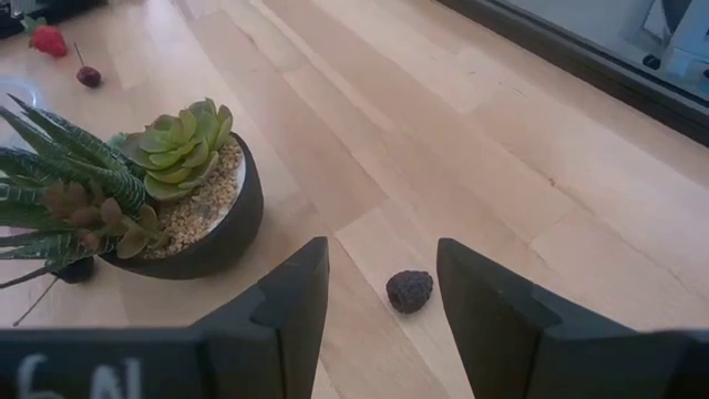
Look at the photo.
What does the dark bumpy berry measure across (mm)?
About 28mm.
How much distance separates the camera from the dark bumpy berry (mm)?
About 201mm.
